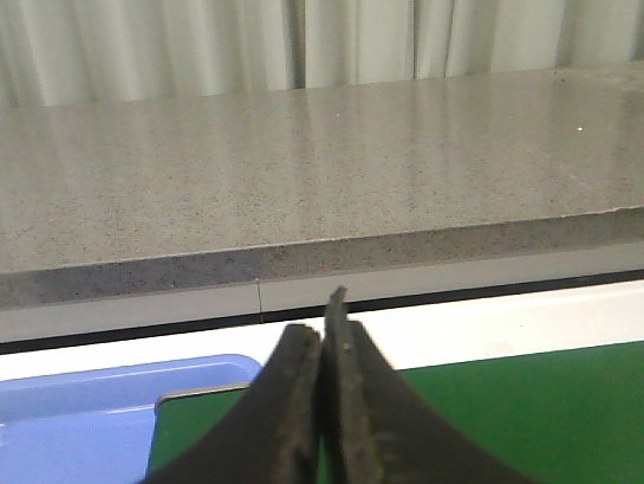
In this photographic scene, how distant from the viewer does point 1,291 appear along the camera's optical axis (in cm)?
55.4

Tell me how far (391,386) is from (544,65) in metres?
1.235

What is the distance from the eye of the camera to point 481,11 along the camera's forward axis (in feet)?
3.668

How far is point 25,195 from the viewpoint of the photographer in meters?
0.703

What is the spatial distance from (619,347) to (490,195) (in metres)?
0.239

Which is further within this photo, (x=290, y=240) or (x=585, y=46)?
(x=585, y=46)

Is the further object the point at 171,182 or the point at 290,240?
the point at 171,182

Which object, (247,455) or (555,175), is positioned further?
(555,175)

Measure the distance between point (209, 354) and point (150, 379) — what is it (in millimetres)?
75

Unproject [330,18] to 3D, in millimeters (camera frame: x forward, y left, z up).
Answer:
(1072, -15, 413)

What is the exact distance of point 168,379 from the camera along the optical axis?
1.670 ft

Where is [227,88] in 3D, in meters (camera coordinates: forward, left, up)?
(1.102, 0.180, 0.292)

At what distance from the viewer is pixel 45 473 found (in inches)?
17.92

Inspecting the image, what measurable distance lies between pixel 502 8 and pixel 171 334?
2.983 ft

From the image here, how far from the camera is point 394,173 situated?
0.724 m

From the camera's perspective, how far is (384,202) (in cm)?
64.9

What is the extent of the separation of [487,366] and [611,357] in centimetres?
9.6

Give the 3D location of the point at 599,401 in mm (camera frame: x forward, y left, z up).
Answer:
(409, -192, -110)

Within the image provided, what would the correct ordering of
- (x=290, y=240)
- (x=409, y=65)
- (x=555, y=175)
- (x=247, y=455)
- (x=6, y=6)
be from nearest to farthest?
(x=247, y=455), (x=290, y=240), (x=555, y=175), (x=6, y=6), (x=409, y=65)

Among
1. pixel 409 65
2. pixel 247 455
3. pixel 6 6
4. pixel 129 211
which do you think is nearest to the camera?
pixel 247 455

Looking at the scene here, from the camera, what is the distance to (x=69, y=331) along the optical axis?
0.594 m

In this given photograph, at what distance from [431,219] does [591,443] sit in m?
0.281

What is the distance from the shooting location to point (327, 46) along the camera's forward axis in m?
1.096
